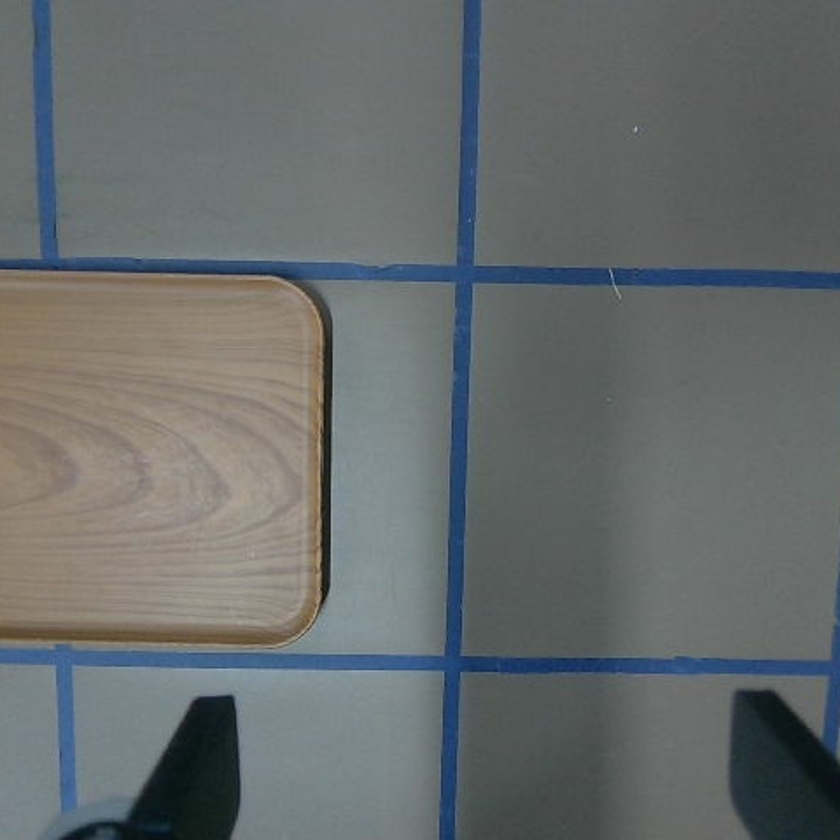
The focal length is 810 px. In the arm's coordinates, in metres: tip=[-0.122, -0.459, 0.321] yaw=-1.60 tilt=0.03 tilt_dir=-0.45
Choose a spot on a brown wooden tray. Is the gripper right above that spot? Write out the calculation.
Brown wooden tray: pixel (86, 450)
Going straight down, the gripper lands at: (433, 472)
Error right in the picture ~ -0.209 m
Error up in the picture ~ 0.019 m
Picture right, in the arm's axes = (cos(yaw), sin(yaw)) = (cos(-1.60), sin(-1.60)) = (-0.029, -1.000)
Picture up, in the arm's axes = (-sin(yaw), cos(yaw)) = (1.000, -0.029)
Move = error right * picture right + error up * picture up = -0.209 * (-0.029, -1.000) + 0.019 * (1.000, -0.029) = (0.025, 0.208) m
Goal = tip + move = (-0.122, -0.459) + (0.025, 0.208) = (-0.097, -0.251) m
Length of the move = sqrt(0.025**2 + 0.208**2) = 0.209 m
Lined up (within 0.02 m)? 0.209 >= 0.02, so no
